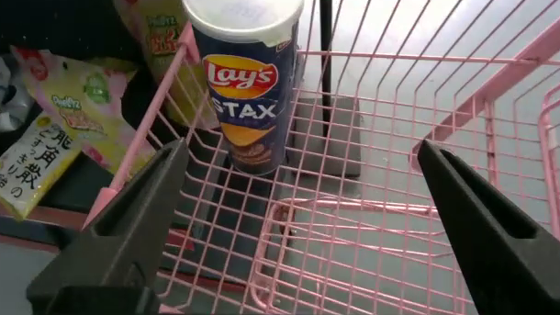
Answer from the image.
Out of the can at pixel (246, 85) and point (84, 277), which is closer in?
I'd say point (84, 277).

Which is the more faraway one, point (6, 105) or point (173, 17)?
Point (6, 105) is further.

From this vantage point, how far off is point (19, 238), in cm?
90.2 cm.

